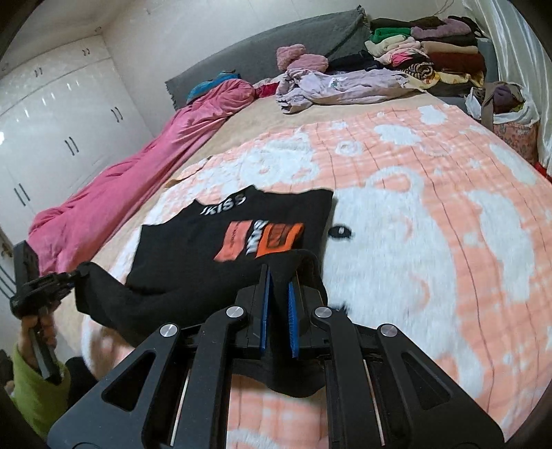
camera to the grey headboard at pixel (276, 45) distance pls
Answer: Its depth is about 1.45 m.
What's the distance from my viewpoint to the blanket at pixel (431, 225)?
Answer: Estimated at 0.21 m.
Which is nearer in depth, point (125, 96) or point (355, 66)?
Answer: Point (355, 66), it seems.
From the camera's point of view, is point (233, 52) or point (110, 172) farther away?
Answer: point (233, 52)
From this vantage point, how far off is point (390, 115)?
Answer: Estimated at 0.48 m.
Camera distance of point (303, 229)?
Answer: Point (303, 229) sits about 0.26 m away.
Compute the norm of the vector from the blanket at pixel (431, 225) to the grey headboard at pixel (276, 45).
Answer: The distance is about 2.02 m.
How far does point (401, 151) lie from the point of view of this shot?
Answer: 0.34 m or so.
